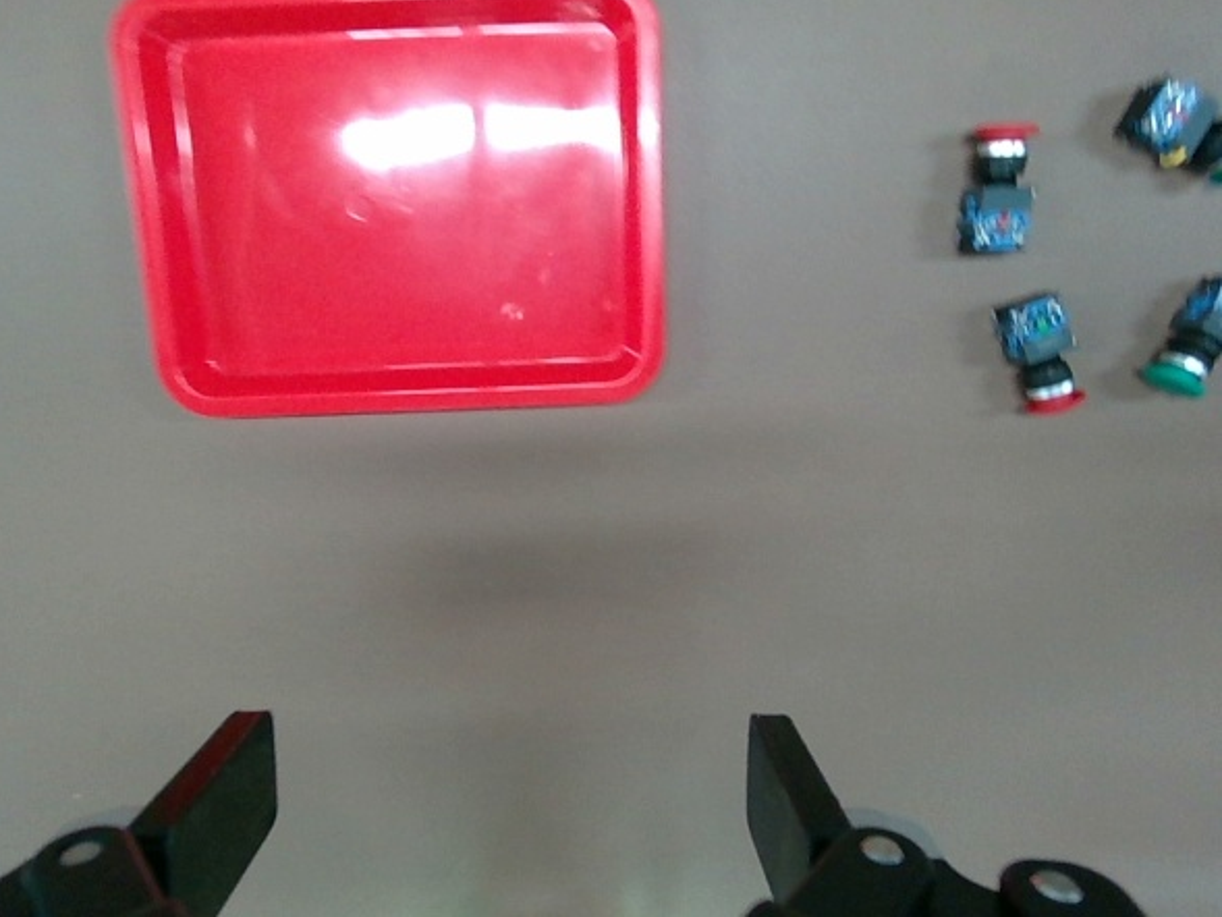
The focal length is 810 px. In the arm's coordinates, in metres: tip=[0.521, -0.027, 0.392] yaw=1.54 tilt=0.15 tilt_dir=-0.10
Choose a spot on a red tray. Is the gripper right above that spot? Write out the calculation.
Red tray: at (395, 175)
Going straight down, the gripper lands at: (554, 386)
Gap right in the picture ≈ -0.101 m
Gap up in the picture ≈ 0.138 m
Picture right, in the arm's axes = (cos(yaw), sin(yaw)) = (cos(1.54), sin(1.54)) = (0.031, 1.000)
Picture up, in the arm's axes = (-sin(yaw), cos(yaw)) = (-1.000, 0.031)
Move = gap right × picture right + gap up × picture up = -0.101 × (0.031, 1.000) + 0.138 × (-1.000, 0.031) = (-0.141, -0.097) m
New position = tip + move = (0.521, -0.027) + (-0.141, -0.097) = (0.380, -0.124) m
Distance to move = √((-0.141)² + (-0.097)²) = 0.171 m
Lined up (within 0.02 m)? 0.171 ≥ 0.02, so no
